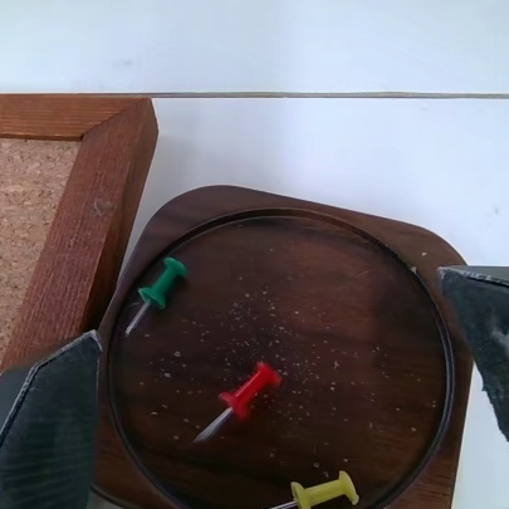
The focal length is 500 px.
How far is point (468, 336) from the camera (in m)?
0.098
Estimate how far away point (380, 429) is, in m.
0.132
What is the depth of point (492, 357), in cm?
8.6
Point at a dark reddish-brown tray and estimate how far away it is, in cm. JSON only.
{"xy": [323, 292], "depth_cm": 15.0}
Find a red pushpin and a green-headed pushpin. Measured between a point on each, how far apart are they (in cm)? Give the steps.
Red pushpin: pixel (239, 401), depth ≈ 13.2 cm
Green-headed pushpin: pixel (155, 294), depth ≈ 14.4 cm
Offset in the image plane ≈ 3.7 cm
Depth offset = 14.4 − 13.2 = 1.2 cm
Total distance = √(offset in the image plane² + depth offset²) = √(3.7² + 1.2²) = 3.9 cm
